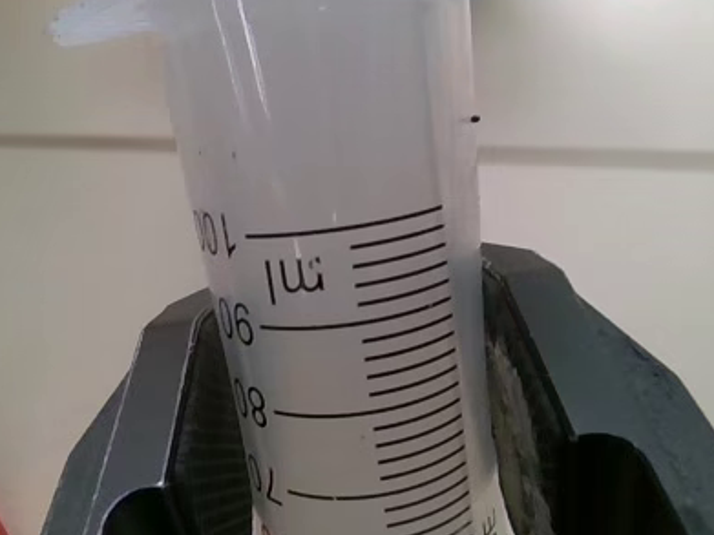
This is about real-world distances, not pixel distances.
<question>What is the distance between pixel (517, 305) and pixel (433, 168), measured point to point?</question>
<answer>17 mm</answer>
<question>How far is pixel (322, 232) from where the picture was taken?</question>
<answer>73 mm</answer>
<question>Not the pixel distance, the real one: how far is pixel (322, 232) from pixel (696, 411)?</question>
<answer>37 mm</answer>
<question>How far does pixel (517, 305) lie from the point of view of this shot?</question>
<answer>76 mm</answer>
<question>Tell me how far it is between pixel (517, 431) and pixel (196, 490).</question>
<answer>33 mm</answer>
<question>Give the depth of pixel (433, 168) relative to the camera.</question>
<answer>76 mm</answer>
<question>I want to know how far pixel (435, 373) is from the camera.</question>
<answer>79 mm</answer>
